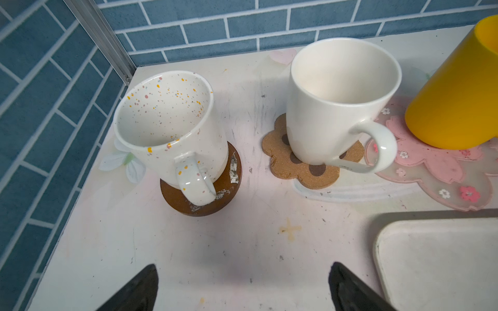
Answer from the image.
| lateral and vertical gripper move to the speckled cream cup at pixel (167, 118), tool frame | Left by 89 millimetres / up by 41 millimetres. |
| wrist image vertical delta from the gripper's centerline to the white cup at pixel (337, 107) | Up by 65 millimetres. |
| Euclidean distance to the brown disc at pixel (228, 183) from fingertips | 124 millimetres. |
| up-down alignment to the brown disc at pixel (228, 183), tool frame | Down by 28 millimetres. |
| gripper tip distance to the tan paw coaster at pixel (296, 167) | 151 millimetres. |
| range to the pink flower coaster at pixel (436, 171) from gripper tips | 253 millimetres. |
